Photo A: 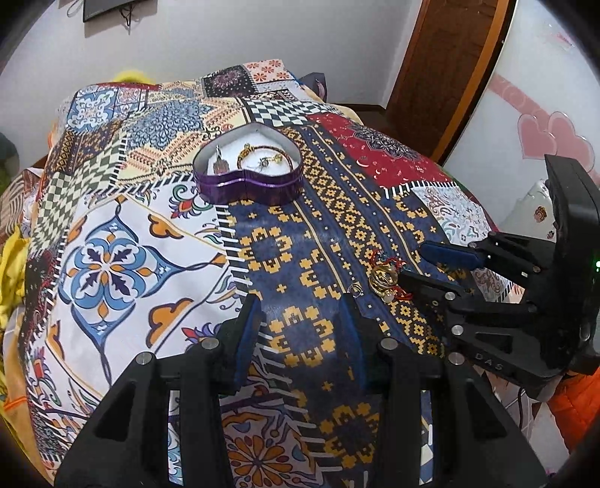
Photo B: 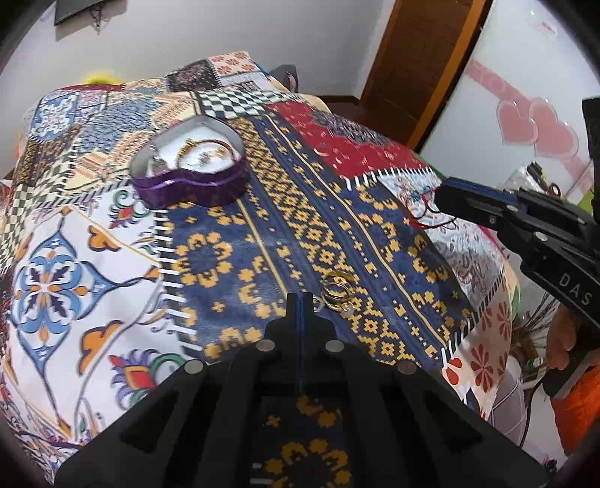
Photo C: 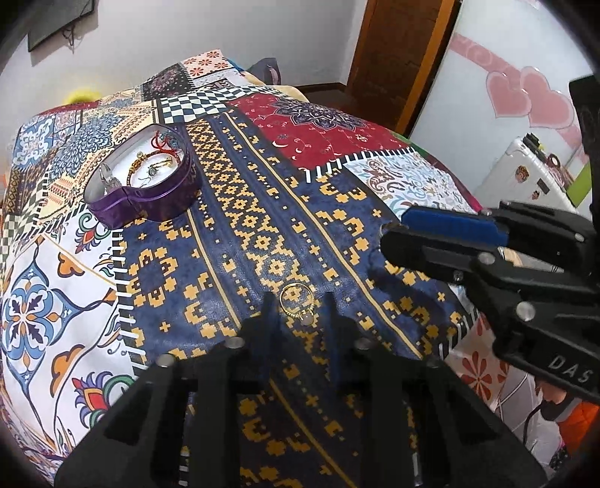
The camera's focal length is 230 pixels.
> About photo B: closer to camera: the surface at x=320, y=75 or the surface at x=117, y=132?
Between the surface at x=117, y=132 and the surface at x=320, y=75, the nearer to the camera turns out to be the surface at x=117, y=132.
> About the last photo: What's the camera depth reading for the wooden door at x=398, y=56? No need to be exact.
The wooden door at x=398, y=56 appears at a camera distance of 118 centimeters.
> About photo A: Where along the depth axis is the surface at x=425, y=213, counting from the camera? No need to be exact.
The z-distance from the camera to the surface at x=425, y=213 is 20 centimeters.
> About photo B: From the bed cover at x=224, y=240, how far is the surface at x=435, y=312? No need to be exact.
In the real scene, the bed cover at x=224, y=240 and the surface at x=435, y=312 are separated by 16 centimeters, point to point.
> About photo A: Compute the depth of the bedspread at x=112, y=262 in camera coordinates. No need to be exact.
The picture puts the bedspread at x=112, y=262 at a depth of 12 centimeters.
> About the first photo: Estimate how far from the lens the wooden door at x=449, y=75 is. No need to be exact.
In camera coordinates, the wooden door at x=449, y=75 has a depth of 109 centimeters.
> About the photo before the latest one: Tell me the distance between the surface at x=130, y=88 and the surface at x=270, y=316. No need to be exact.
In the real scene, the surface at x=130, y=88 and the surface at x=270, y=316 are separated by 72 centimeters, point to point.
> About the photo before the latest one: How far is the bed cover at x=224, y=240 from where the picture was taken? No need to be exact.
The distance between the lens and the bed cover at x=224, y=240 is 15 centimeters.
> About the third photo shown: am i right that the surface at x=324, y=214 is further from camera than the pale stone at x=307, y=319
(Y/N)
Y.
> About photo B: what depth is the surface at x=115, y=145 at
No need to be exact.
Seen from the camera, the surface at x=115, y=145 lies at a depth of 18 centimeters.
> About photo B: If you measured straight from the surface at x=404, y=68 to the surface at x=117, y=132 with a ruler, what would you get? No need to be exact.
The distance of the surface at x=404, y=68 from the surface at x=117, y=132 is about 194 centimeters.
